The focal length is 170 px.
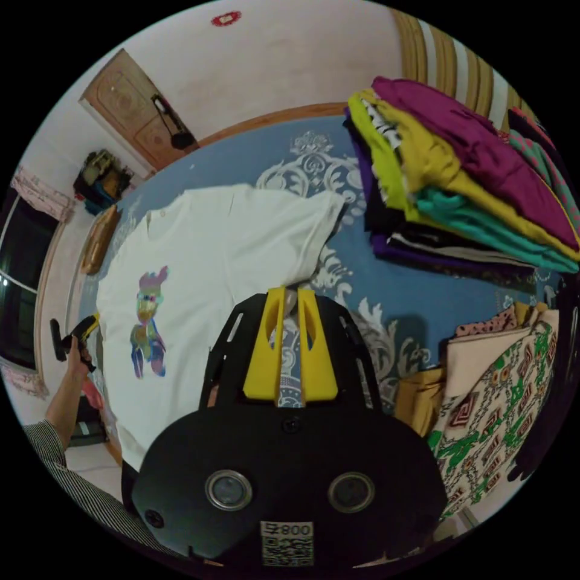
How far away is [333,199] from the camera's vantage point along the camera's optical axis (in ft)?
1.005

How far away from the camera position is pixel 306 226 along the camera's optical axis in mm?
306

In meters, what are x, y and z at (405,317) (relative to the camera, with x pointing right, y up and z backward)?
(0.177, -0.034, -0.228)

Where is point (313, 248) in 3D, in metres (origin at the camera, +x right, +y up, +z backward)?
(0.038, 0.082, -0.289)

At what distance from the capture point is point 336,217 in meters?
0.296

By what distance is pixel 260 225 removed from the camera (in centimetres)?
33.2

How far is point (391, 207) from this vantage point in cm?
16.9

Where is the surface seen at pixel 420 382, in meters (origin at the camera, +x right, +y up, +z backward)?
(0.188, -0.127, -0.184)

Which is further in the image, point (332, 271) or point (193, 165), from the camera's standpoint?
point (193, 165)

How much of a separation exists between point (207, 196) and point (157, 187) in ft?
1.562

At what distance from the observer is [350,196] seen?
304 millimetres

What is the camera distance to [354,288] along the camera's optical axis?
25.8 cm

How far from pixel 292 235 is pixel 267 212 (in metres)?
0.089

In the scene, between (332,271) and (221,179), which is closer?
(332,271)

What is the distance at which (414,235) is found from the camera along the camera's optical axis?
182 millimetres

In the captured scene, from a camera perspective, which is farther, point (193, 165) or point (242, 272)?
point (193, 165)

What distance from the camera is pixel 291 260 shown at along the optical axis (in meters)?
0.293

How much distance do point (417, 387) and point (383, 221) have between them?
0.784 ft

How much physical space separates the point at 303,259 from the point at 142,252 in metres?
0.561

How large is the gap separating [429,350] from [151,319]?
0.596 m

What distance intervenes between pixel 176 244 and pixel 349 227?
0.440m
